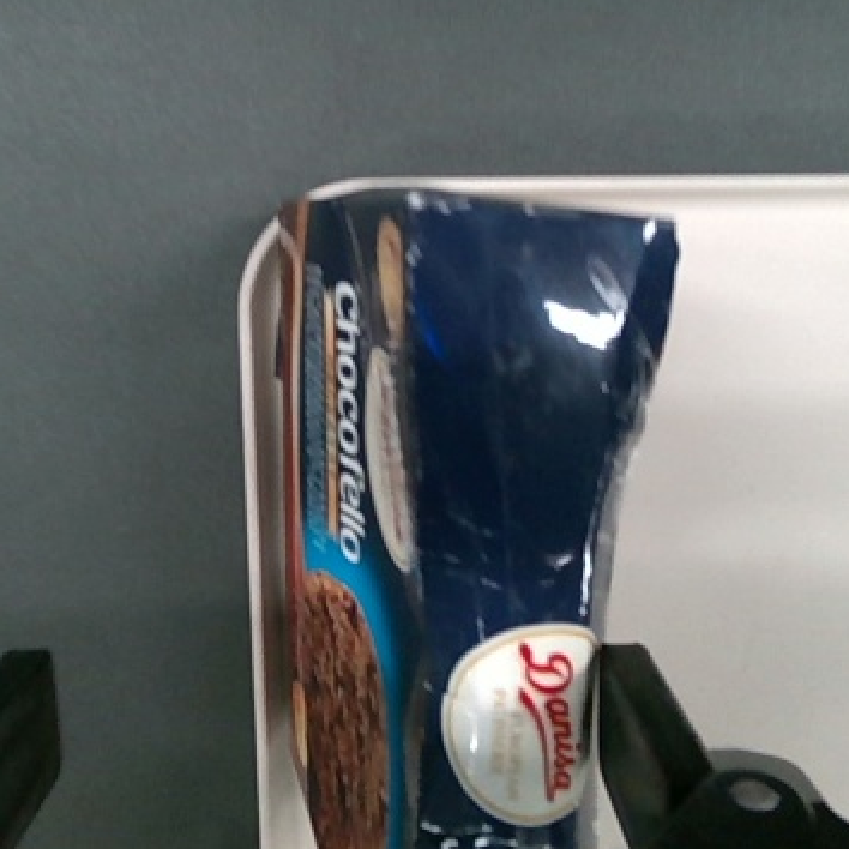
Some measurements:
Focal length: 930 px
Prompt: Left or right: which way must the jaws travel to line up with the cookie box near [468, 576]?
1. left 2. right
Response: 2

